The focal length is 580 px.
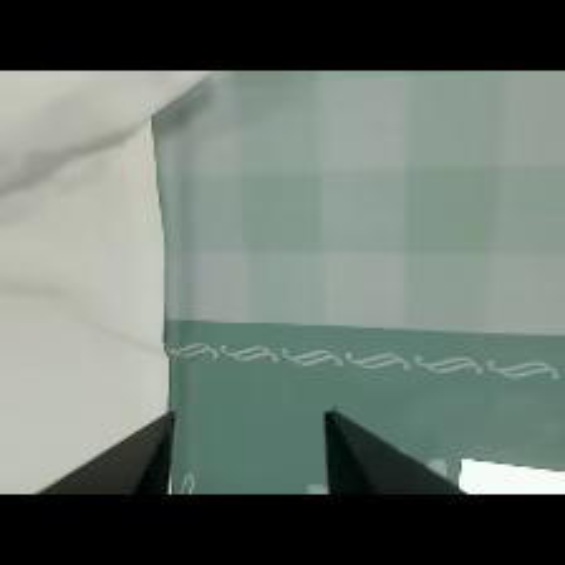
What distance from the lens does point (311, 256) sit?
1.017 feet

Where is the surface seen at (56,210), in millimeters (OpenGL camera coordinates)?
(-110, 60, -336)

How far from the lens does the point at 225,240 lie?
319 mm

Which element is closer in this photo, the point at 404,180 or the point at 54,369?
the point at 404,180

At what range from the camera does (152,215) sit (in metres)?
0.32

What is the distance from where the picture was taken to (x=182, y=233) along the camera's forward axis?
0.32 m

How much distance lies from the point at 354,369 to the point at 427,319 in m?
0.05

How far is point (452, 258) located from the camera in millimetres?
293

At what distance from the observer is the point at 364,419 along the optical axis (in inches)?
13.43

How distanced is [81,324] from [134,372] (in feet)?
0.15

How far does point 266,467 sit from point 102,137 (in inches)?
8.75

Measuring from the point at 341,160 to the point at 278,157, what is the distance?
32 mm

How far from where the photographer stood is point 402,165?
0.921 ft

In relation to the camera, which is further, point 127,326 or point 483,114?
point 127,326

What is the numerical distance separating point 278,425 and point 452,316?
0.12 meters

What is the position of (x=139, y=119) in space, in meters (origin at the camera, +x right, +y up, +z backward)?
(-0.055, 0.101, -0.301)

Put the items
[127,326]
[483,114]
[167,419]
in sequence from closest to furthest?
[167,419] → [483,114] → [127,326]

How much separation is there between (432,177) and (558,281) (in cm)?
8.0

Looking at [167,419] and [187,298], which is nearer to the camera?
[167,419]

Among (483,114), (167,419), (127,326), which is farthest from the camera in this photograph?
(127,326)

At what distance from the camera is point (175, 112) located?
0.30m

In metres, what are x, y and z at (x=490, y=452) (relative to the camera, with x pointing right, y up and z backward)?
(0.140, -0.079, -0.330)

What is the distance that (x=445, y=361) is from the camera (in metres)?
0.32
